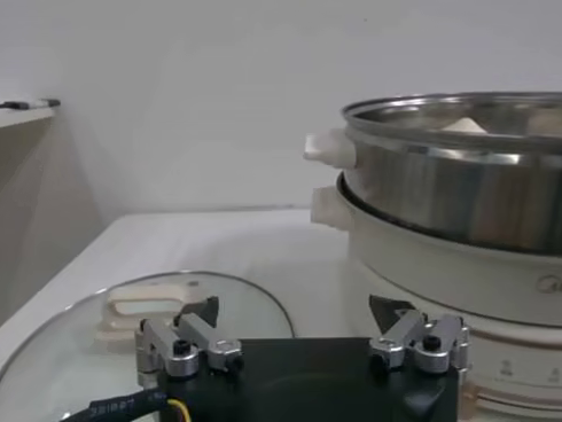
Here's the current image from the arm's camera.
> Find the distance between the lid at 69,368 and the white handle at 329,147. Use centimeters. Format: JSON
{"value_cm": 32.8}
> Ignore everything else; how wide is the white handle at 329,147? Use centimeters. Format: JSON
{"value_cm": 4.4}
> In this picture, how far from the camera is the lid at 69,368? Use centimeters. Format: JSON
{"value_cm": 36.8}
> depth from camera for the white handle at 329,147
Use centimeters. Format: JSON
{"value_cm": 33.1}
